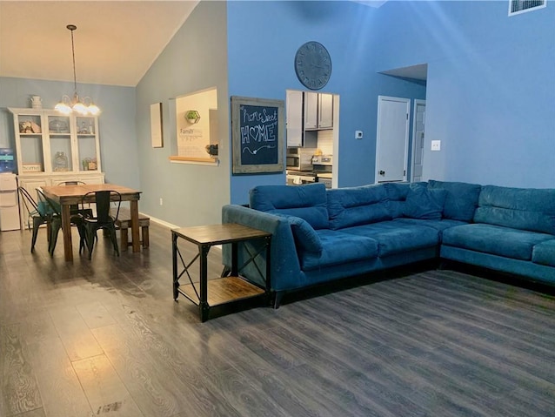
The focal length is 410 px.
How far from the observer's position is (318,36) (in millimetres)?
5280

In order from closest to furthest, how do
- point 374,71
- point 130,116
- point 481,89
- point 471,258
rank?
1. point 471,258
2. point 481,89
3. point 374,71
4. point 130,116

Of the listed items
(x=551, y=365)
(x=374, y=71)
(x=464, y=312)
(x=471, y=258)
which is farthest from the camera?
(x=374, y=71)

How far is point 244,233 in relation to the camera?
3256 millimetres

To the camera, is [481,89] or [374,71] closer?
[481,89]

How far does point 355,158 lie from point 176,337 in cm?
397

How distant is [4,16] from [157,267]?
141 inches

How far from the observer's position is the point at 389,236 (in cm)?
391

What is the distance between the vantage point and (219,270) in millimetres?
4320

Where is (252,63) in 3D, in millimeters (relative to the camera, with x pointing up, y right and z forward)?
(1674, -286, 4752)

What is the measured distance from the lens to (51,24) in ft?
17.2

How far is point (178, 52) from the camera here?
5721 millimetres

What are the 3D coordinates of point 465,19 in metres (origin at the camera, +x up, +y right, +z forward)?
(2.24, 2.24, 4.90)

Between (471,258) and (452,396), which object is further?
(471,258)

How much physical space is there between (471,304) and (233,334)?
2.00 meters

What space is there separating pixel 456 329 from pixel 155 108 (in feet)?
18.1

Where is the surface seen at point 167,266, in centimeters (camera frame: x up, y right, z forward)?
(-63, -119, 444)

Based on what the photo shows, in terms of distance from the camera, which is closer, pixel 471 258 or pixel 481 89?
pixel 471 258

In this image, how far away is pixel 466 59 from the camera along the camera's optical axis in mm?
4959

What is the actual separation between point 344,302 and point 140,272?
2124 mm

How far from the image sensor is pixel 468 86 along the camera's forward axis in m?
4.97

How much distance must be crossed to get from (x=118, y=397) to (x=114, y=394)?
4 centimetres

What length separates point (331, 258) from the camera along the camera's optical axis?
3.47 metres
